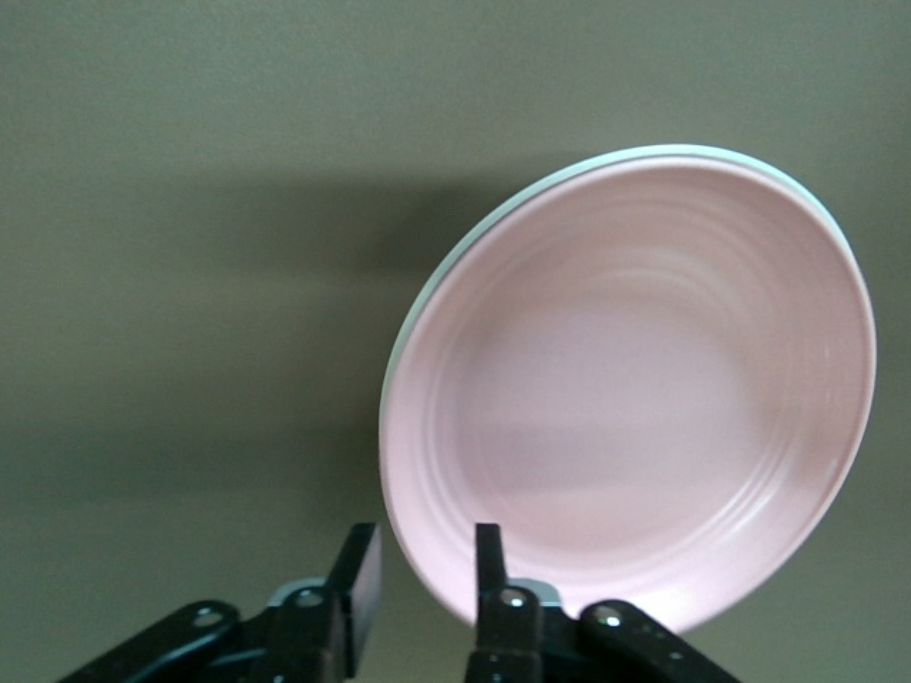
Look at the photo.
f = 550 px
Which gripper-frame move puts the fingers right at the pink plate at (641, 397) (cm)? right 8.6, up 3.5, forward 7.0
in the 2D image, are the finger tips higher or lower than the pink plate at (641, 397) lower
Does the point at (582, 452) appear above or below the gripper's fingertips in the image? above
